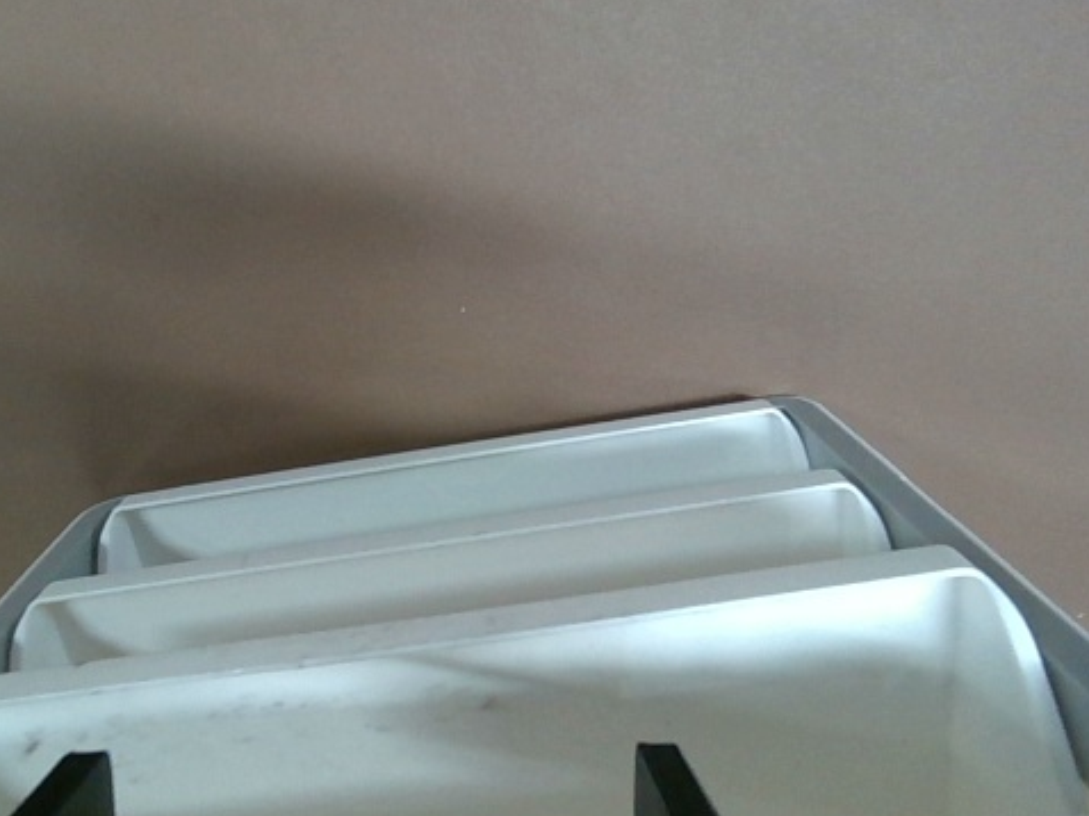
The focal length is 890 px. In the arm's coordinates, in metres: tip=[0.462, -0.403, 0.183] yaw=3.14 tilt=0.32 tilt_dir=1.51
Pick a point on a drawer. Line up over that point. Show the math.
Drawer: pixel (449, 730)
Where the gripper would land: (390, 631)
Gap right in the image ≈ 0.013 m
Gap up in the image ≈ -0.025 m
Image right, in the arm's axes = (cos(yaw), sin(yaw)) = (cos(3.14), sin(3.14)) = (-1.000, 0.002)
Image up, in the arm's axes = (-sin(yaw), cos(yaw)) = (-0.002, -1.000)
Move = gap right × image right + gap up × image up = 0.013 × (-1.000, 0.002) + (-0.025) × (-0.002, -1.000) = (-0.013, 0.025) m
New position = tip + move = (0.462, -0.403) + (-0.013, 0.025) = (0.449, -0.378) m
Distance to move = √((-0.013)² + 0.025²) = 0.028 m
Already lined up (within 0.02 m)? 0.028 ≥ 0.02, so no
